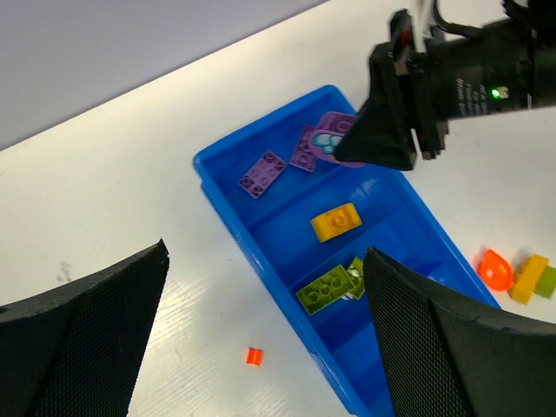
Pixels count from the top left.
**Question:** If a robot wrongly reported which side of the small orange lego at [255, 354] the yellow lego at [342, 219] is on, what did it report, right or left?
**Answer:** left

**Question:** Could a small rightward step, from the camera's view, help line the gripper up with the lime green lego at [327, 288]?
**Answer:** yes

**Question:** Scanning this photo from bottom to top, which of the yellow lego at [342, 219] or the small orange lego at [255, 354] do you reach last?
**Answer:** the yellow lego

